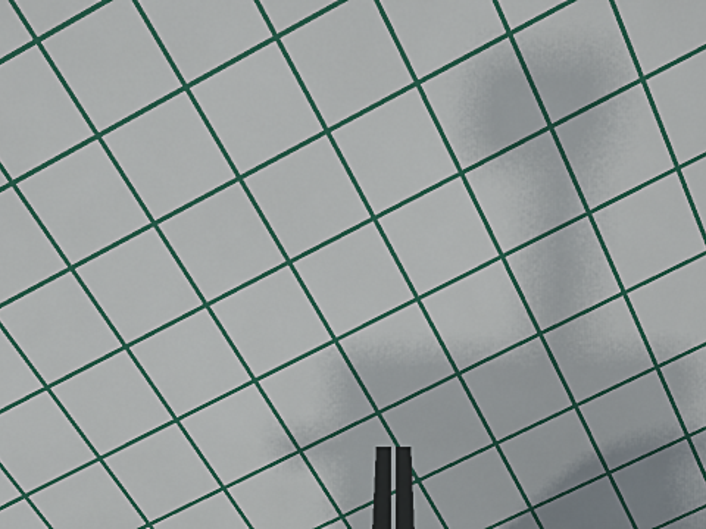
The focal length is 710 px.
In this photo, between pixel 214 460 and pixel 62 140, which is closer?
pixel 62 140

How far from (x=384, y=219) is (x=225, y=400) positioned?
7.6 centimetres

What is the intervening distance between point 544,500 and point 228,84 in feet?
0.55

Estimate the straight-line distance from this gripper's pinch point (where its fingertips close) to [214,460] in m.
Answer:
0.10

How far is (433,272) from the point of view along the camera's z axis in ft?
0.70

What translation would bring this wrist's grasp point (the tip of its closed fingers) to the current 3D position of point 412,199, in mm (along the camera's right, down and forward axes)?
(9, -65, 51)

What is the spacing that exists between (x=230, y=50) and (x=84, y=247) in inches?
2.81

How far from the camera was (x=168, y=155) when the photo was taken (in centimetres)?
20.4

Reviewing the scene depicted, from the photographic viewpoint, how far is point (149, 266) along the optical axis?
0.21 metres

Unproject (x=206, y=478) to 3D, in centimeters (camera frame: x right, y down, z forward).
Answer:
(-4.7, 7.0, 23.4)

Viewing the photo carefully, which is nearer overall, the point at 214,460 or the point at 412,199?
the point at 412,199

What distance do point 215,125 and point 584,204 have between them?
0.11m

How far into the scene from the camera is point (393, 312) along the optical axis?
0.22m

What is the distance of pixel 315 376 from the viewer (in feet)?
0.73

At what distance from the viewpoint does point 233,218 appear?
0.21 m

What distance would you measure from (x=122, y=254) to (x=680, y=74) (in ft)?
0.55

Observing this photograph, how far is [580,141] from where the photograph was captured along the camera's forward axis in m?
0.20

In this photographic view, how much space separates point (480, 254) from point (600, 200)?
1.53 inches

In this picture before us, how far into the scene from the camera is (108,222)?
0.687ft

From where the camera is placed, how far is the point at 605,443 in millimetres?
231

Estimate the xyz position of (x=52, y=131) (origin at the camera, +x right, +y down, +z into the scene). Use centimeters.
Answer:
(-8.3, -3.7, 20.2)

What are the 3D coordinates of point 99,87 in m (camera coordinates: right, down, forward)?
(-0.069, -0.049, 0.198)
